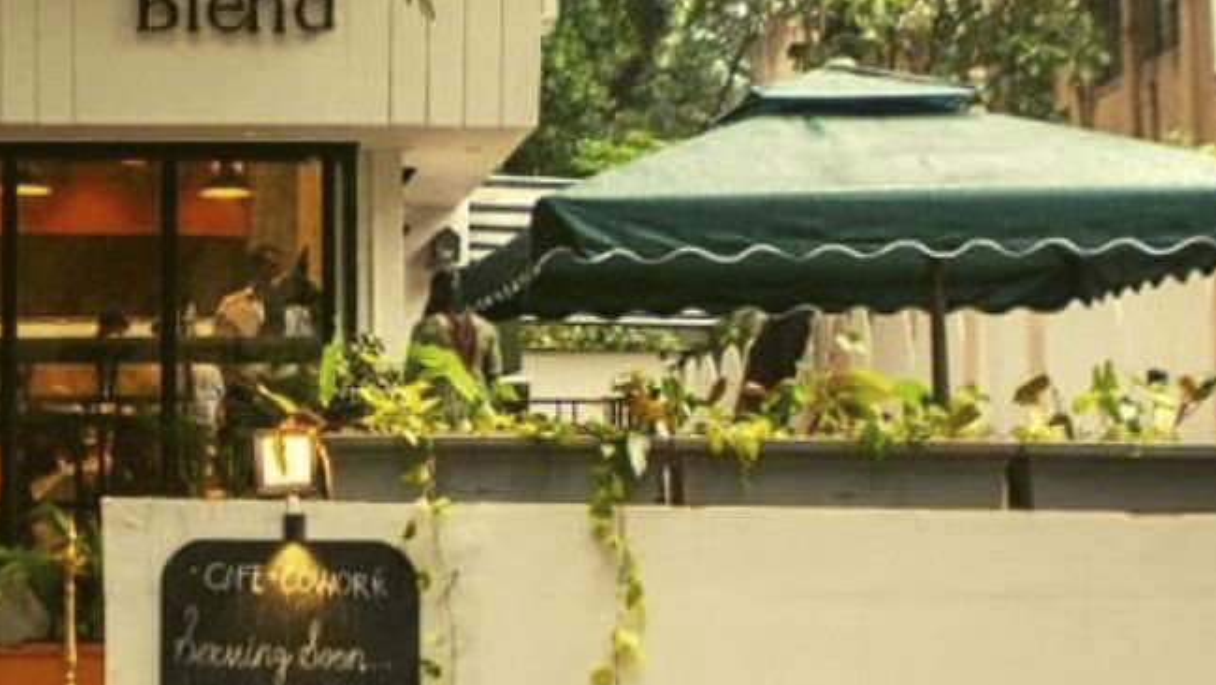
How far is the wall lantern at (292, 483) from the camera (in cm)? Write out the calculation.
Opposite edges: (288, 417), (297, 543)
True size ≈ 37.4 cm
Size in the image = √((297 - 288)² + (543 - 417)²) = 126 px
Focal length ≈ 2670 px
Depth = focal length · true size / size in the image = 2670 · 37.4 / 126 = 792.5 cm
